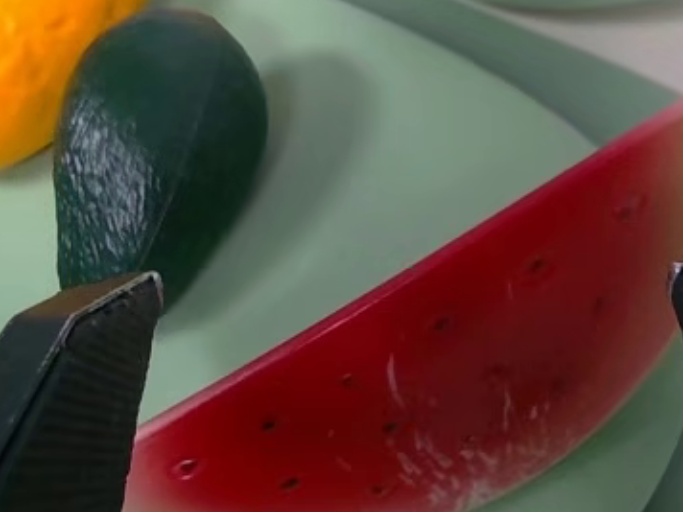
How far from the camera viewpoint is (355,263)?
20.1cm

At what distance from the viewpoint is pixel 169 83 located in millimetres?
194

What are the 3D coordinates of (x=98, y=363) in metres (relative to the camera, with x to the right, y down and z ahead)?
(-0.025, 0.011, 0.079)

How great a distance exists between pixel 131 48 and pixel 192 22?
18 millimetres

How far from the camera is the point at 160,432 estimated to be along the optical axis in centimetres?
11.5

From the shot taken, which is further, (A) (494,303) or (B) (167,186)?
(B) (167,186)

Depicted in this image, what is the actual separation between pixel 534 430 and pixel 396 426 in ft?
0.10

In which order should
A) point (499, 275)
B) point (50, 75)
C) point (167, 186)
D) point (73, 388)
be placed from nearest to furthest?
point (73, 388) < point (499, 275) < point (167, 186) < point (50, 75)

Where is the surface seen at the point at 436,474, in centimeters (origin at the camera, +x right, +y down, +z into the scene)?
(1.6, 3.8, 13.2)

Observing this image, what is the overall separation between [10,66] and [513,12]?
0.15 metres

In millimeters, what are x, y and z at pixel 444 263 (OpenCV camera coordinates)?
(15, 1, 110)

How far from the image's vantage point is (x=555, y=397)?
0.430ft

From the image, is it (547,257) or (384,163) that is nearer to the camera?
(547,257)

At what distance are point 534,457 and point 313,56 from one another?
14.9cm

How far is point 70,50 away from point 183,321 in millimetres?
97

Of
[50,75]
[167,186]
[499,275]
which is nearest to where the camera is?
[499,275]

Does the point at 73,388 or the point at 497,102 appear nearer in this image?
the point at 73,388

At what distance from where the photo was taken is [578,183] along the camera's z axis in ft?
0.36

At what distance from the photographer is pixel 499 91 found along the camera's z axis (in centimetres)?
20.6

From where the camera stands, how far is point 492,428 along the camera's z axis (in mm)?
131

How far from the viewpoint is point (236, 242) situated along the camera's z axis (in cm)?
21.8

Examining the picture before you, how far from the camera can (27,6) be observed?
0.755 feet

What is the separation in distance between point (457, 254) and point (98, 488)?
58 mm
